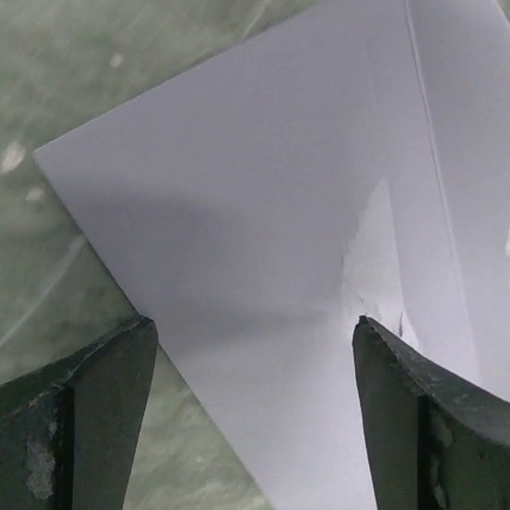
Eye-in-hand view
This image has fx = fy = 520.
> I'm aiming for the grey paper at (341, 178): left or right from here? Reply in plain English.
Compared with the jaws, the grey paper at (341, 178) is off to the right.
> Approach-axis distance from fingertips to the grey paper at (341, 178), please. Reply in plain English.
Ignoring sideways offset, the grey paper at (341, 178) is ahead of the fingertips along the gripper's axis by 0.043 m.
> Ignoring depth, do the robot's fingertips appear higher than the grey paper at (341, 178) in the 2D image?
No.
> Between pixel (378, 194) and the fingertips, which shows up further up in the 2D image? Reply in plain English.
In the 2D image, pixel (378, 194) appears further up.
